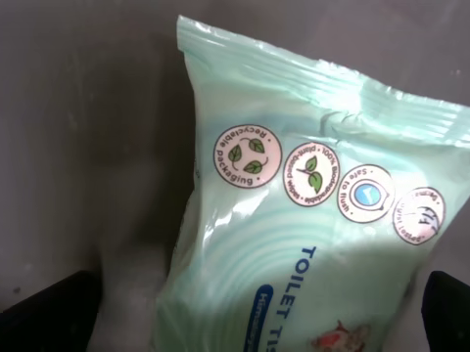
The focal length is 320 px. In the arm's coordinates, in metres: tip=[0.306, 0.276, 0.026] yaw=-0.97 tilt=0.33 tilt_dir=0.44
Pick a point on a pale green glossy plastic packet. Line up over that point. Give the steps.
Pale green glossy plastic packet: at (344, 160)
Going straight down, the gripper lands at: (252, 289)
Gap right in the image: about 0.020 m
Gap up in the image: about 0.041 m
Image right, in the arm's axes = (cos(yaw), sin(yaw)) = (cos(-0.97), sin(-0.97)) = (0.565, -0.825)
Image up, in the arm's axes = (-sin(yaw), cos(yaw)) = (0.825, 0.565)
Move = gap right * image right + gap up * image up = 0.020 * (0.565, -0.825) + 0.041 * (0.825, 0.565) = (0.045, 0.007) m
Target = tip + move = (0.306, 0.276) + (0.045, 0.007) = (0.351, 0.283) m
Length of the move = sqrt(0.045^2 + 0.007^2) = 0.046 m
Lined up already (within 0.02 m)? 0.046 >= 0.02, so no
